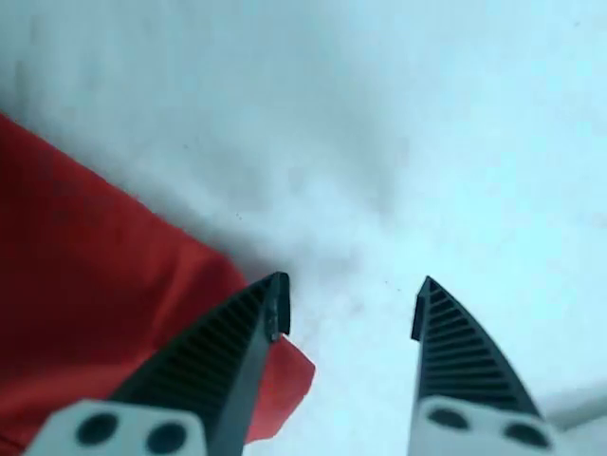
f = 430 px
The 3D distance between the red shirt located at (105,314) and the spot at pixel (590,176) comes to 171 mm.
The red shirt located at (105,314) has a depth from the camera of 149 mm.
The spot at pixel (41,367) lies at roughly 150 mm from the camera.
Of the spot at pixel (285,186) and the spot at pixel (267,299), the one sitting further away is the spot at pixel (285,186).
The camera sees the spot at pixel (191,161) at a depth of 140 mm.
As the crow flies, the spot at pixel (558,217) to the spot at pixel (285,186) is 94 mm.
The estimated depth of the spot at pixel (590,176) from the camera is 142 mm.
